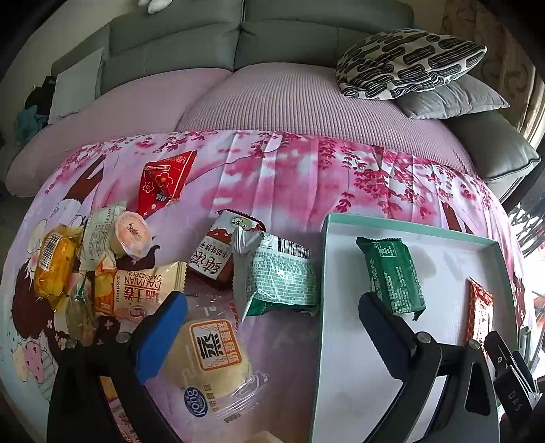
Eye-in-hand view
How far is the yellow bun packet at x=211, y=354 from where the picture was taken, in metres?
The yellow bun packet at x=211, y=354 sits about 0.102 metres away.
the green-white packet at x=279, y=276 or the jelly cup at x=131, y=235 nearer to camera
It looks like the green-white packet is nearer.
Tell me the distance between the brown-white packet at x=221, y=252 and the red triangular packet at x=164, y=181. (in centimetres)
Just about 9.3 centimetres.
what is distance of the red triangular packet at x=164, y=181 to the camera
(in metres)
The red triangular packet at x=164, y=181 sits about 0.179 metres away.
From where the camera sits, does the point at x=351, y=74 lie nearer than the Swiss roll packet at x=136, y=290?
Nope
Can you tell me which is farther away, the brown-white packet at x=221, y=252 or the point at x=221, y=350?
The brown-white packet at x=221, y=252 is more distant.
